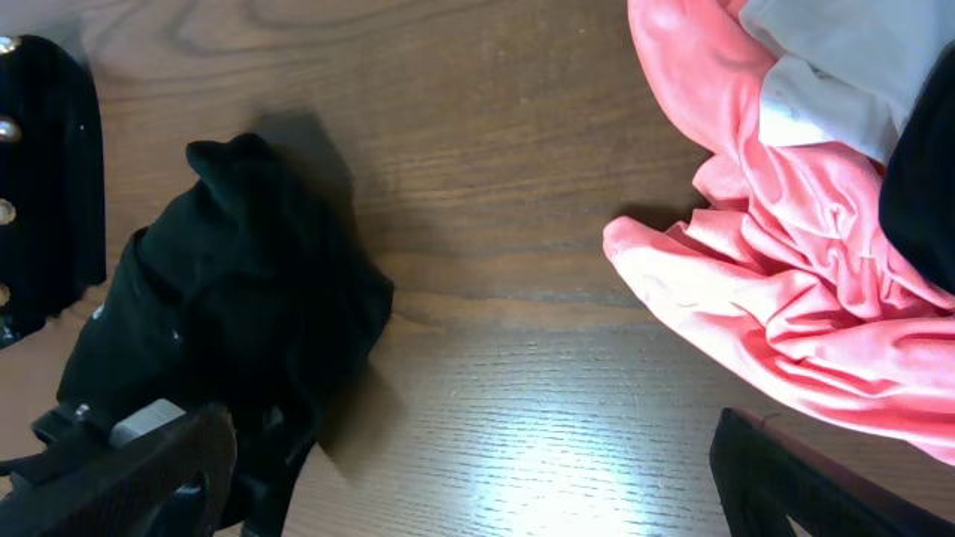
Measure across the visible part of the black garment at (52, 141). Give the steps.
Actual size ≈ 24.9 cm
Endpoints: (52, 44), (52, 315)
Size in pixels = 315 - 44 = 271 px
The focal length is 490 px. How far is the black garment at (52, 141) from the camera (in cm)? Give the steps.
Depth = focal length * actual size / size in pixels = 490 * 24.9 / 271 = 45.0 cm
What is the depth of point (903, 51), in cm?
17.2
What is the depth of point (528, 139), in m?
0.278
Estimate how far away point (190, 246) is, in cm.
25.9
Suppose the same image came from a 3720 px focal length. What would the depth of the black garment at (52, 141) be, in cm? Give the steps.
Depth = focal length * actual size / size in pixels = 3720 * 24.9 / 271 = 341.8 cm
